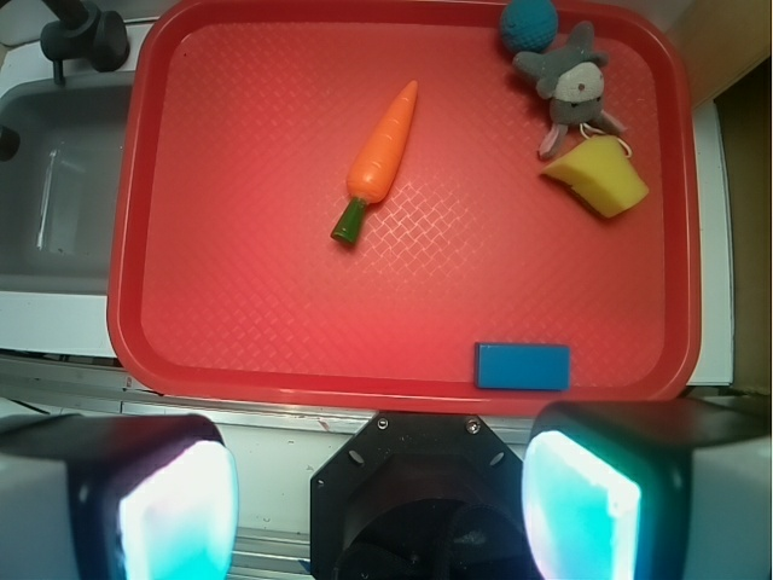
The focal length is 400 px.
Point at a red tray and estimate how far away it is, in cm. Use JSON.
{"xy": [242, 290], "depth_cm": 28.8}
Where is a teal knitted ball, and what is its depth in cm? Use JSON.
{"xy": [530, 21], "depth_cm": 27.3}
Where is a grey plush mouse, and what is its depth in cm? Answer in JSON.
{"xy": [570, 83], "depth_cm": 26.4}
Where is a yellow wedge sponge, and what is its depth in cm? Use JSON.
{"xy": [597, 180], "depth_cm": 26.8}
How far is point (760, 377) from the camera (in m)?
0.27
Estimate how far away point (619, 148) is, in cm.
26.5
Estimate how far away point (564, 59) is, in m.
0.27
